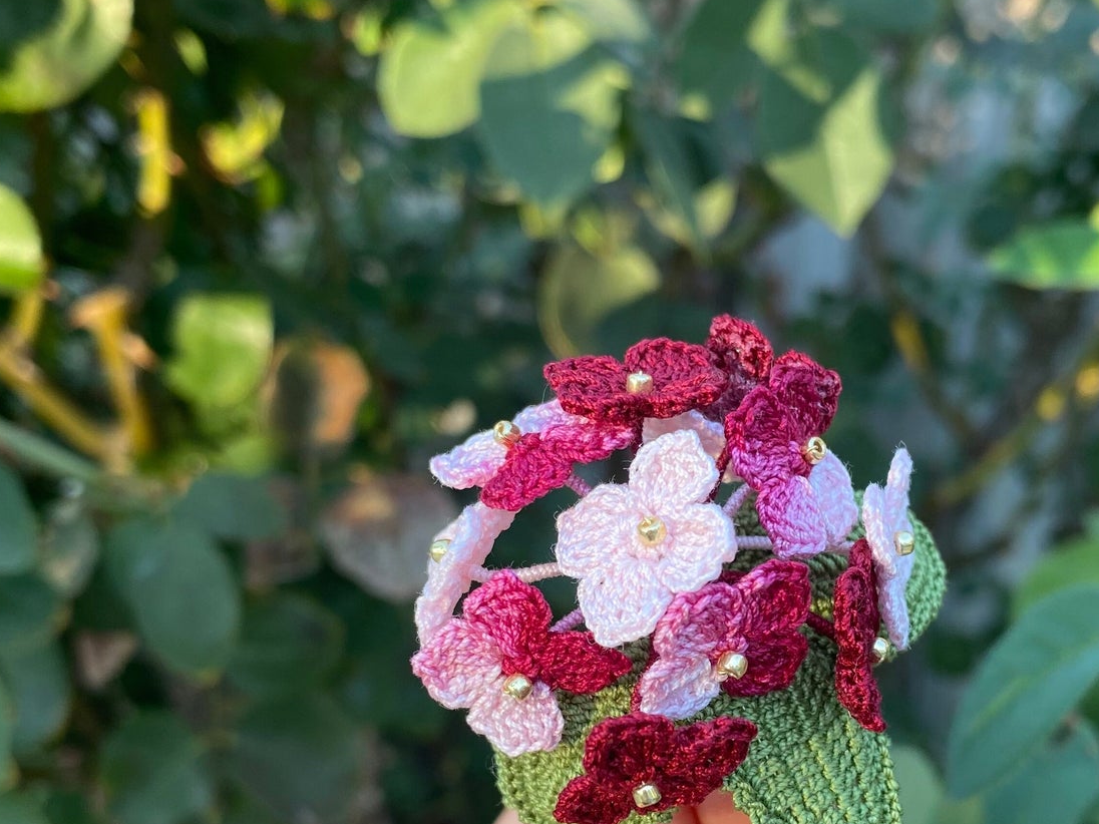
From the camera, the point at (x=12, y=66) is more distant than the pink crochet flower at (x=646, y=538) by 0.088 meters.
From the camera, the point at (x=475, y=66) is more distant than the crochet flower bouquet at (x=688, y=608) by 0.107 meters.
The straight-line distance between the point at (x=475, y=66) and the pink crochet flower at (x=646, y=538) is 0.135 meters.
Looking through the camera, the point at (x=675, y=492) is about 0.213 meters away.
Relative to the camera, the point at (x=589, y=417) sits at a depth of 0.221 meters.
